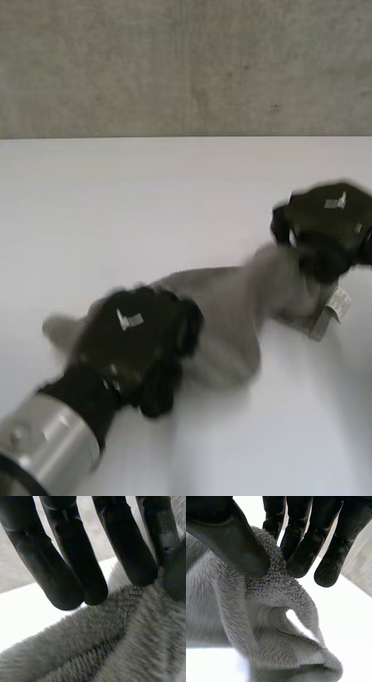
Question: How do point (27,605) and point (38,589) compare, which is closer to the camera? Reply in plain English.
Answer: When point (27,605) and point (38,589) are compared by distance to the camera, the closer is point (27,605).

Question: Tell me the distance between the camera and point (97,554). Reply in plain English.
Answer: The z-distance from the camera to point (97,554) is 0.933 m.

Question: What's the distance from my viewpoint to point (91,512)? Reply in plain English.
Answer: The scene depth at point (91,512) is 0.898 m.

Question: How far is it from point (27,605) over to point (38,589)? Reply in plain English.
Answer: The straight-line distance between point (27,605) and point (38,589) is 0.130 m.

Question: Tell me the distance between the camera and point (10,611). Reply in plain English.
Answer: From the lens, point (10,611) is about 0.613 m away.

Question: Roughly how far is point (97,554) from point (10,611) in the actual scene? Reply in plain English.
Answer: Taking depth into account, point (97,554) and point (10,611) are 0.413 m apart.

